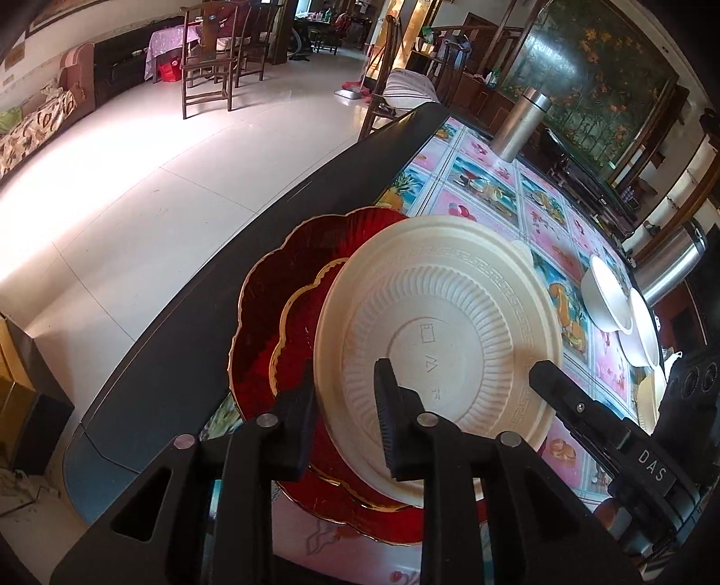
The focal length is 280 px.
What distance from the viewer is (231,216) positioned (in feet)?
3.822

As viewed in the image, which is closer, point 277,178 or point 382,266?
point 382,266

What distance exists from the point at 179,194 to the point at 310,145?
0.912 meters

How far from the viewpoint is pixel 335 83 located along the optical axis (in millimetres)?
2601

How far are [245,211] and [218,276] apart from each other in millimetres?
1160

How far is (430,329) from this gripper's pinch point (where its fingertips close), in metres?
0.050

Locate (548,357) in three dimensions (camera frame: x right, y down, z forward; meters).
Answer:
(0.119, 0.037, 0.127)

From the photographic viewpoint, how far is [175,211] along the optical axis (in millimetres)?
1102

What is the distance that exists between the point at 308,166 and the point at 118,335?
1.329m

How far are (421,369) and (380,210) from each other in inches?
4.30

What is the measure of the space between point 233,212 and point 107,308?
2.353 ft

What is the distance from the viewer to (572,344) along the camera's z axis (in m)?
0.240

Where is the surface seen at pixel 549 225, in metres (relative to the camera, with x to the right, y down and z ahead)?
(0.356, -0.122, 0.377)

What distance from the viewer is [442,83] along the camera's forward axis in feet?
6.422

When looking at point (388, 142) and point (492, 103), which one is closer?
point (388, 142)

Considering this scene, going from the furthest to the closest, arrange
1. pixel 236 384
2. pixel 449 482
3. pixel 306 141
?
1. pixel 306 141
2. pixel 236 384
3. pixel 449 482

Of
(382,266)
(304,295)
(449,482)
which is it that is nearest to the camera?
(449,482)

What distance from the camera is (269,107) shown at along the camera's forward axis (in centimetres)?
187.1

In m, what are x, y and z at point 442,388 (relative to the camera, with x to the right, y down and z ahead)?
(0.051, 0.050, 0.136)

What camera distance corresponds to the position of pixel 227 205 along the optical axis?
46.97 inches

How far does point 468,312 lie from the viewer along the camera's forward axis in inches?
5.77

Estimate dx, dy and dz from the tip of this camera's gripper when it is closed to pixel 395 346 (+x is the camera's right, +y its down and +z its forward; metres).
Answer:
(0.025, -0.009, 0.005)

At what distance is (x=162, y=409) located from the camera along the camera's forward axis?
12.0cm

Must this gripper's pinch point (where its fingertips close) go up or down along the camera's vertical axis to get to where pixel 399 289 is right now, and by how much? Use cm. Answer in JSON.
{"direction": "up", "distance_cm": 3.8}

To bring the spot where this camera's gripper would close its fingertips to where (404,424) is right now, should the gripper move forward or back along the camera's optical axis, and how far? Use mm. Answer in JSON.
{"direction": "back", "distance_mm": 55}

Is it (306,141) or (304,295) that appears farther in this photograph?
(306,141)

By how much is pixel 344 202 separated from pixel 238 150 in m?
1.594
